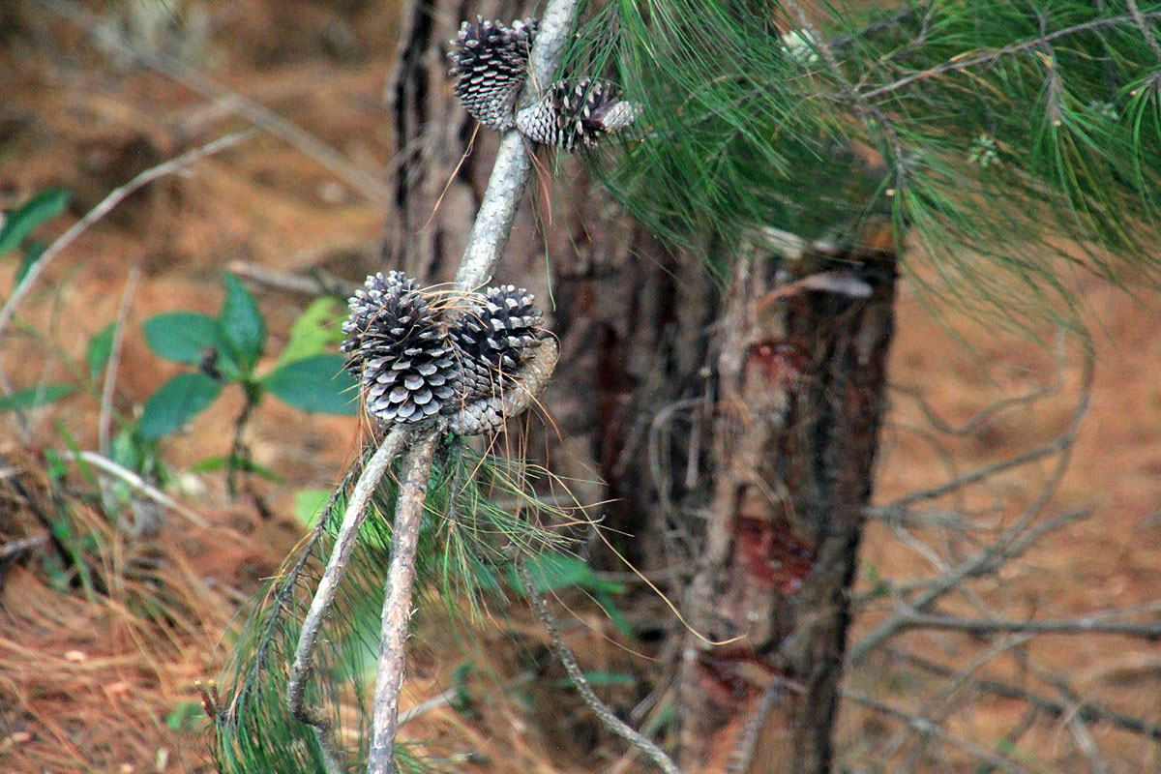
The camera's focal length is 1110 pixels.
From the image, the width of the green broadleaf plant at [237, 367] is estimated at 27 centimetres.
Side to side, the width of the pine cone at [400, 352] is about 6 centimetres.
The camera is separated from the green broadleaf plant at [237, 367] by 119 centimetres.
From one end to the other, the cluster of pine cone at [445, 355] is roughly 12 centimetres.
